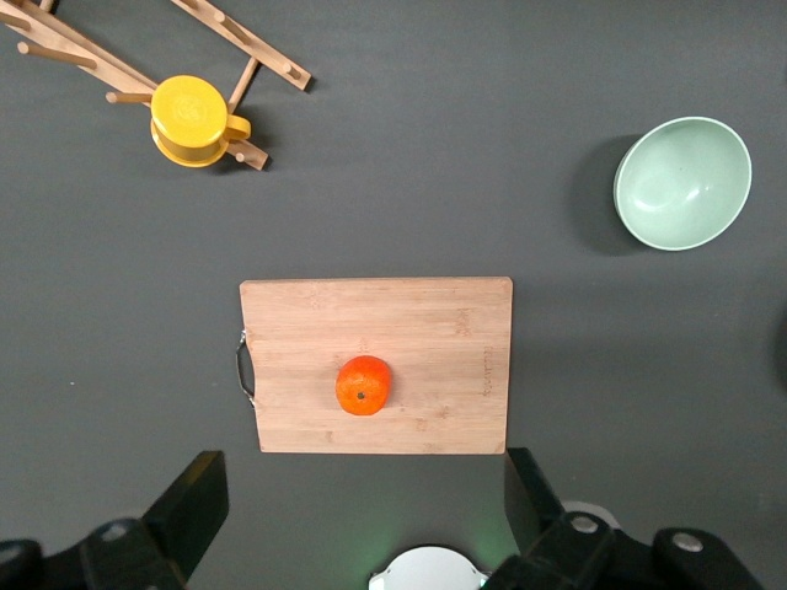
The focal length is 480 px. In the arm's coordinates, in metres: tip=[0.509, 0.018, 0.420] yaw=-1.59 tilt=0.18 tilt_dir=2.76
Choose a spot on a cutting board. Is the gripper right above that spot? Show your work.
Cutting board: at (440, 331)
Going straight down, the gripper lands at: (410, 261)
Error right in the picture: about 0.037 m
Error up in the picture: about -0.085 m
Picture right, in the arm's axes = (cos(yaw), sin(yaw)) = (cos(-1.59), sin(-1.59)) = (-0.019, -1.000)
Picture up, in the arm's axes = (-sin(yaw), cos(yaw)) = (1.000, -0.019)
Move = error right * picture right + error up * picture up = 0.037 * (-0.019, -1.000) + (-0.085) * (1.000, -0.019) = (-0.086, -0.035) m
New position = tip + move = (0.509, 0.018) + (-0.086, -0.035) = (0.423, -0.017) m
Distance to move = sqrt((-0.086)^2 + (-0.035)^2) = 0.093 m
Lined up (within 0.02 m)? 0.093 >= 0.02, so no
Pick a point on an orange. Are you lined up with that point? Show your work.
Orange: at (364, 375)
Going straight down, the gripper lands at: (410, 261)
Error right in the picture: about -0.053 m
Error up in the picture: about -0.124 m
Picture right, in the arm's axes = (cos(yaw), sin(yaw)) = (cos(-1.59), sin(-1.59)) = (-0.019, -1.000)
Picture up, in the arm's axes = (-sin(yaw), cos(yaw)) = (1.000, -0.019)
Move = error right * picture right + error up * picture up = -0.053 * (-0.019, -1.000) + (-0.124) * (1.000, -0.019) = (-0.123, 0.055) m
New position = tip + move = (0.509, 0.018) + (-0.123, 0.055) = (0.386, 0.073) m
Distance to move = sqrt((-0.123)^2 + 0.055^2) = 0.135 m
Lined up (within 0.02 m)? 0.135 >= 0.02, so no
